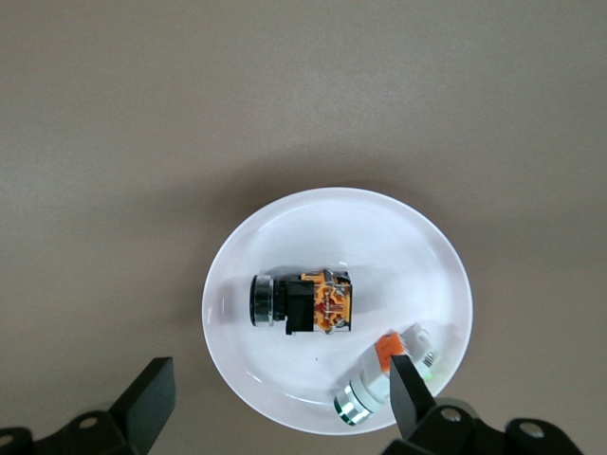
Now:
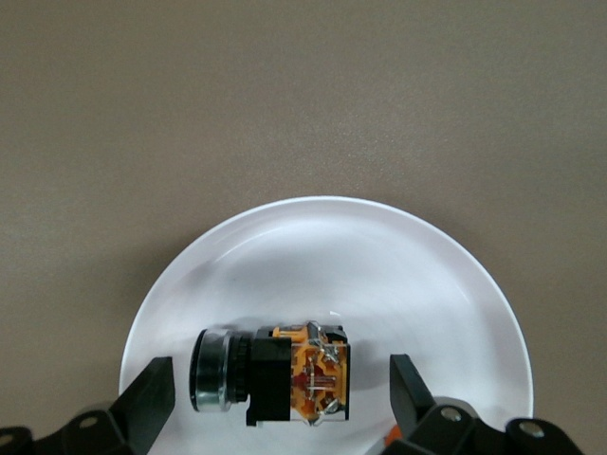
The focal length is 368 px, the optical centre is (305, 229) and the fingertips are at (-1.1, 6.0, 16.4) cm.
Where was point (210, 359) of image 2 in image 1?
[262, 295]
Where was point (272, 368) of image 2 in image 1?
[302, 299]
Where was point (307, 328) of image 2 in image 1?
[324, 273]
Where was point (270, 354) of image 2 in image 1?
[300, 291]
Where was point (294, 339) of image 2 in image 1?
[315, 281]
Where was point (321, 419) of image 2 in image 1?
[333, 330]
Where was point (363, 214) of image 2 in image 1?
[362, 197]
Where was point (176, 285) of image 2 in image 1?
[234, 247]
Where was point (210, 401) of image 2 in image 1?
[263, 320]
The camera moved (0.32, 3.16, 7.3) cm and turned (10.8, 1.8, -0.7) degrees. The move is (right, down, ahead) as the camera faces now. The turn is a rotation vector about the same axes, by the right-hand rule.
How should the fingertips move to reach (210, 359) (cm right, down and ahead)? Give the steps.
Match in image 1: (262, 295)
Lens distortion: small
Corrected for the turn = (262, 295) rotated by (-10.8, -1.8, 0.7) degrees = (246, 370)
Shift in x = 246 - 210 = 36 px
Pixels from centre = 246 - 305 = -59 px
Depth = (focal length · move right - pixels from centre · move ahead) / shift = (368 · 0.32 - (-59) · 7.3) / 36 = (117.76 - (-430.7)) / 36 = 548.46 / 36 = 15.2 cm
Right of the camera = (x - centre x) · depth / focal length = (210 - 305) · 15.2 / 368 = -3.9 cm
Down from the camera = (y - centre y) · depth / focal length = (359 - 229) · 15.2 / 368 = 5.4 cm
From the fingertips = (right, down, depth) - fingertips = (-3.9, 5.4, 15.2) - (-1.1, 6.0, 16.4) = (-2.8, -0.6, -1.2) cm
Between the fingers? maybe
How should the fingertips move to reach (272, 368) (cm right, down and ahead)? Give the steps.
Match in image 1: (302, 299)
Lens distortion: small, but the parallax is too slight for a reliable depth
Estimated depth ≈ 15.2 cm
Right of the camera = (x - centre x) · depth / focal length = (272 - 305) · 15.2 / 368 = -1.4 cm
Down from the camera = (y - centre y) · depth / focal length = (368 - 229) · 15.2 / 368 = 5.7 cm
From the fingertips = (right, down, depth) - fingertips = (-1.4, 5.7, 15.2) - (-1.1, 6.0, 16.4) = (-0.3, -0.3, -1.2) cm
Between the fingers? yes
